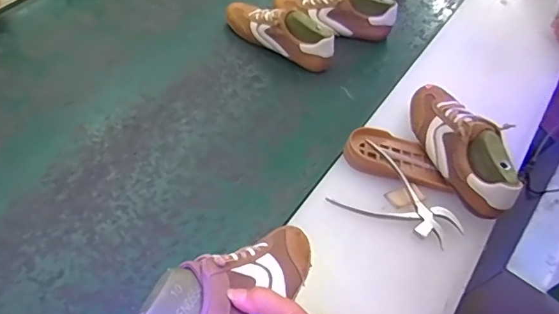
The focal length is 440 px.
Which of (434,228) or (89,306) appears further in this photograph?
(434,228)

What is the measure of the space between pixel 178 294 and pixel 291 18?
2.337ft

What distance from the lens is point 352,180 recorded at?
748mm

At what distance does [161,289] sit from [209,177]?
1.344ft

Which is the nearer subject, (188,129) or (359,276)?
(359,276)

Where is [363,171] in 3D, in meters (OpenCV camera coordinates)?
(0.133, 0.023, 0.757)

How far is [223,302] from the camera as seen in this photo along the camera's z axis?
1.271ft

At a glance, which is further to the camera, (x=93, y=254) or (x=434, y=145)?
(x=434, y=145)

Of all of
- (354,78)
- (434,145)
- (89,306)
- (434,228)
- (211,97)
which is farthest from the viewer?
(354,78)

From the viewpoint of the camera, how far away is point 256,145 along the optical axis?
0.849 meters

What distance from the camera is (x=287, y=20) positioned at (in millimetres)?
953

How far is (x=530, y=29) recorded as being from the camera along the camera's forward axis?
1079 millimetres

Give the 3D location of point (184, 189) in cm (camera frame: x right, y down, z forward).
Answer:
(-16.6, 5.7, 75.7)

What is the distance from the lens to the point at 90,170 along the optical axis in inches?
29.73

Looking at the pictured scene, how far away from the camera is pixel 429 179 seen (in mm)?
762

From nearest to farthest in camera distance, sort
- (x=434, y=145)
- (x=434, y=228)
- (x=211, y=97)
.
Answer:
1. (x=434, y=228)
2. (x=434, y=145)
3. (x=211, y=97)

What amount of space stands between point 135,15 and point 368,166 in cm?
65.7

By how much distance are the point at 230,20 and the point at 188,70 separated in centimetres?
18.6

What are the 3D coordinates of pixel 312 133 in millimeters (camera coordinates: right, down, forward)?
(62, -47, 904)

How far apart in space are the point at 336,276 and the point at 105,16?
788 millimetres

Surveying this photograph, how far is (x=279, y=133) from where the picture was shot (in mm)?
882

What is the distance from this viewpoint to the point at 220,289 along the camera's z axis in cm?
39.4

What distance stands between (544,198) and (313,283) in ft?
1.773
